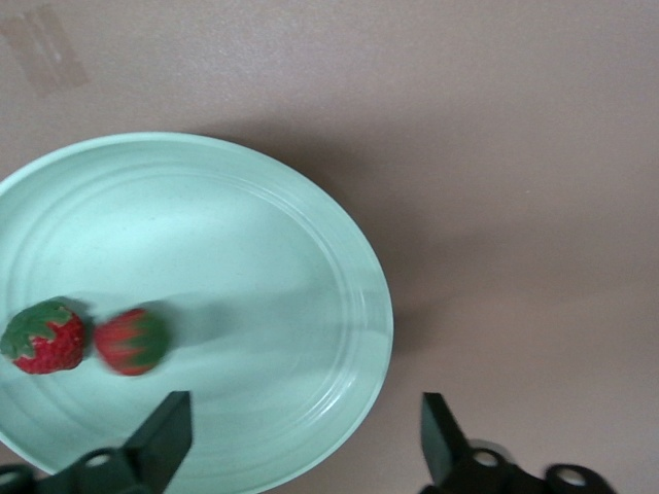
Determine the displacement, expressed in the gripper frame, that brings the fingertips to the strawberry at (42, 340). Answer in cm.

12.1 to the left, 2.1 up, 1.6 forward

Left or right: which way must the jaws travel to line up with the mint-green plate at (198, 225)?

left

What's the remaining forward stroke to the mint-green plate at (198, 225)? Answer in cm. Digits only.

3.0

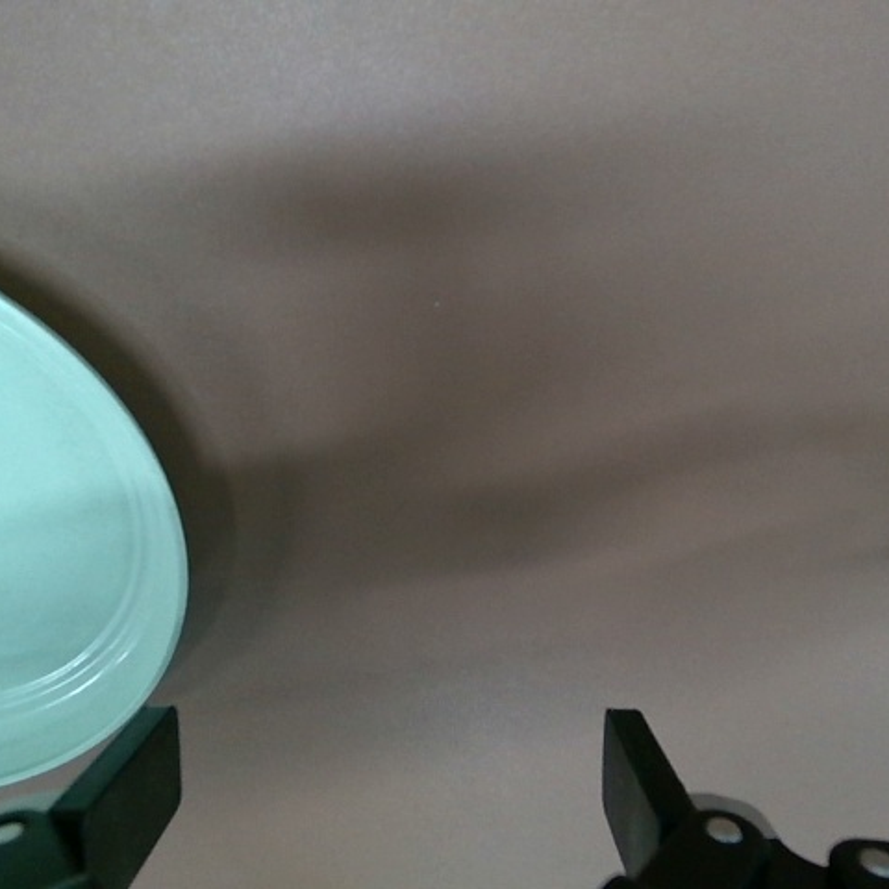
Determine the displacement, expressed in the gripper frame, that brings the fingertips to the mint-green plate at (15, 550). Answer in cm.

12.7 to the left, 2.4 up, 6.9 forward

